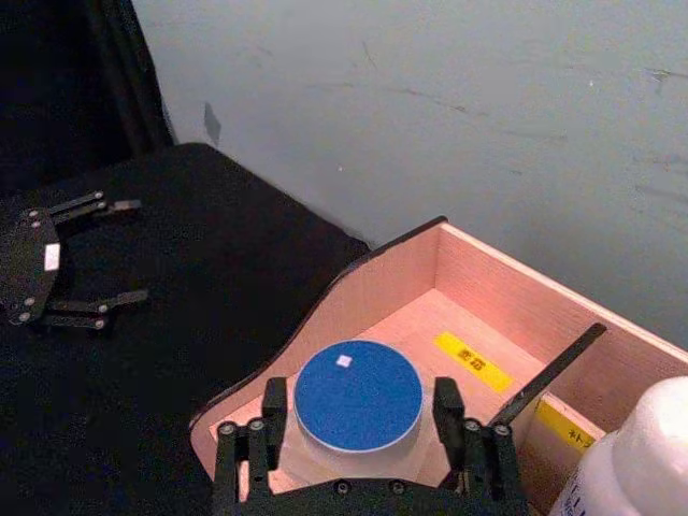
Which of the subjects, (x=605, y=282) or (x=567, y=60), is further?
(x=605, y=282)

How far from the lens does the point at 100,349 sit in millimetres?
386

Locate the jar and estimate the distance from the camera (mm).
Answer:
[359, 393], 152 mm

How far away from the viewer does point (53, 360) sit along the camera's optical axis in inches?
14.96

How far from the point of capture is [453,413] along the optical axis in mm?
146

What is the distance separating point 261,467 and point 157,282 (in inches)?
15.08

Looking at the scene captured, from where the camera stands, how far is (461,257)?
0.863ft

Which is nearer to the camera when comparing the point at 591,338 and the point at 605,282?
the point at 591,338

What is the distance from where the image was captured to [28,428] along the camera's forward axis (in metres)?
0.328

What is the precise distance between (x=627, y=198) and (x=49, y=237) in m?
0.365

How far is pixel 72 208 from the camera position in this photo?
0.297 m

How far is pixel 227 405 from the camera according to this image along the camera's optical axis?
0.742 ft

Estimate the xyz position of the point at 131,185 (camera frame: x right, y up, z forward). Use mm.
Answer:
(-323, 112, 648)

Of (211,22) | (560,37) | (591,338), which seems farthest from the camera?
(211,22)

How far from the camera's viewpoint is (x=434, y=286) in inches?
11.76

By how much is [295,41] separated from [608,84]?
30.5cm

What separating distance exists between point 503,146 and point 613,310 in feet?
0.447

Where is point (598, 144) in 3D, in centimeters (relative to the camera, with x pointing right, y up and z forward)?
(15.2, 6.7, 24.8)
